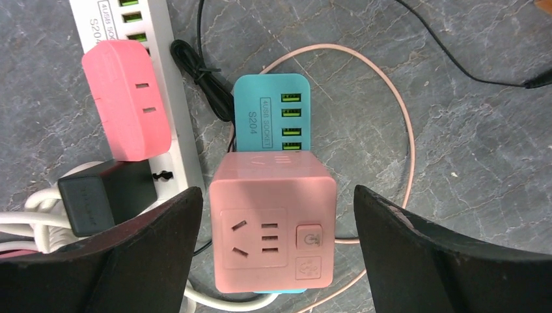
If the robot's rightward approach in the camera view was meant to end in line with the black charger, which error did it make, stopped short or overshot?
Overshot
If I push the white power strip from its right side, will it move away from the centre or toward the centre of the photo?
Away from the centre
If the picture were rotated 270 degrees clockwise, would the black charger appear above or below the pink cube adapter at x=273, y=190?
Below
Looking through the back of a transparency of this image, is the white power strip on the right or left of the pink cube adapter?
Right
